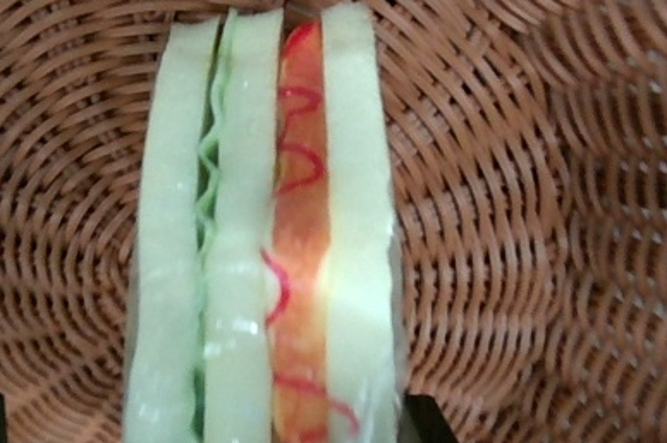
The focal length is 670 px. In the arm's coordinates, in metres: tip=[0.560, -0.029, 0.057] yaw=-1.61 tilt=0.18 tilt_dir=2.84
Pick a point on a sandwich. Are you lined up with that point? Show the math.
Sandwich: pixel (270, 337)
Where the gripper would land: (208, 404)
Error right in the image ≈ 0.016 m
Error up in the image ≈ 0.037 m
Image right, in the arm's axes = (cos(yaw), sin(yaw)) = (cos(-1.61), sin(-1.61)) = (-0.039, -0.999)
Image up, in the arm's axes = (-sin(yaw), cos(yaw)) = (0.999, -0.039)
Move = error right * image right + error up * image up = 0.016 * (-0.039, -0.999) + 0.037 * (0.999, -0.039) = (0.036, -0.017) m
Target = tip + move = (0.560, -0.029) + (0.036, -0.017) = (0.596, -0.046) m
Distance to move = sqrt(0.036^2 + (-0.017)^2) = 0.040 m
Lined up (within 0.02 m)? 0.040 >= 0.02, so no
